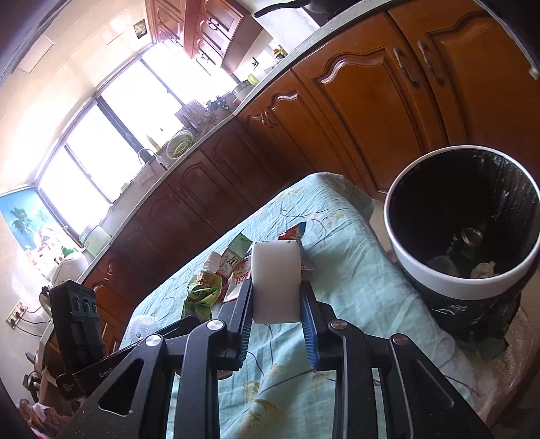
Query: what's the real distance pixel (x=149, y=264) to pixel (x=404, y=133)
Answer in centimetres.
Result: 177.6 centimeters
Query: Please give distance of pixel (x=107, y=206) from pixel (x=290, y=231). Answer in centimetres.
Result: 231.3 centimeters
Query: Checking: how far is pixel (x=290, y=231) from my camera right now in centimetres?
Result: 26.0 centimeters
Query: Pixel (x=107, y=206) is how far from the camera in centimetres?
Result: 168.6 centimeters
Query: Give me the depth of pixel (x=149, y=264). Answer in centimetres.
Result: 144.2 centimeters
